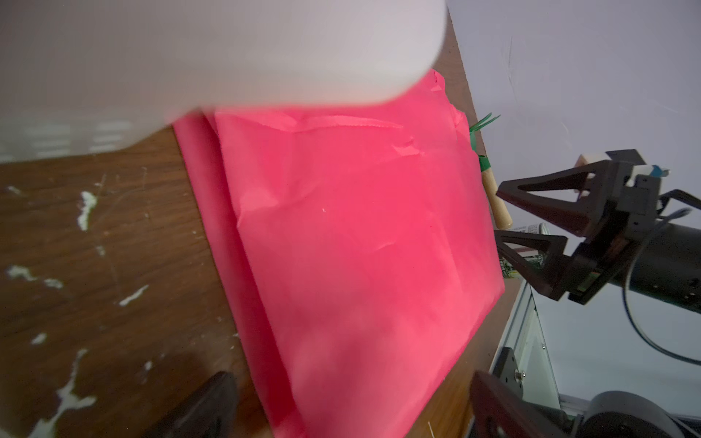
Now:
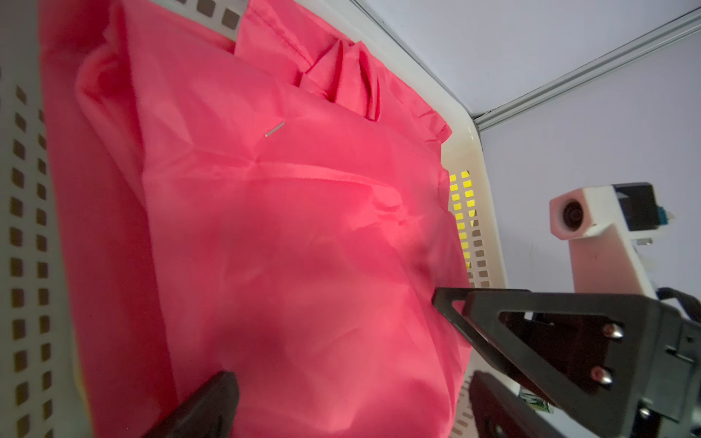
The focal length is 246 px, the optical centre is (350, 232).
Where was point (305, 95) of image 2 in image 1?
out of view
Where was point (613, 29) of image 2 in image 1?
out of view
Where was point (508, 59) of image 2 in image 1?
out of view
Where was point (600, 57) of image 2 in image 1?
out of view
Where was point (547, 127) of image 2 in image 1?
out of view
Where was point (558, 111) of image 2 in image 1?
out of view
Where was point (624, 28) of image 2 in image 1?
out of view
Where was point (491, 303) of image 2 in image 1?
moved
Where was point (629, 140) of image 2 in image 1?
out of view
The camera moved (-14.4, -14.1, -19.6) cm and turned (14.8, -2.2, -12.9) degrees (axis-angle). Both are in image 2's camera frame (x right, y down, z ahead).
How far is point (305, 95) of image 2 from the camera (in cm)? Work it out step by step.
In image 1: out of view, so can't triangulate
Depth ≈ 11.1 cm
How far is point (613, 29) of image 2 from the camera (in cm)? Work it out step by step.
In image 1: out of view, so can't triangulate
Depth ≈ 44.6 cm
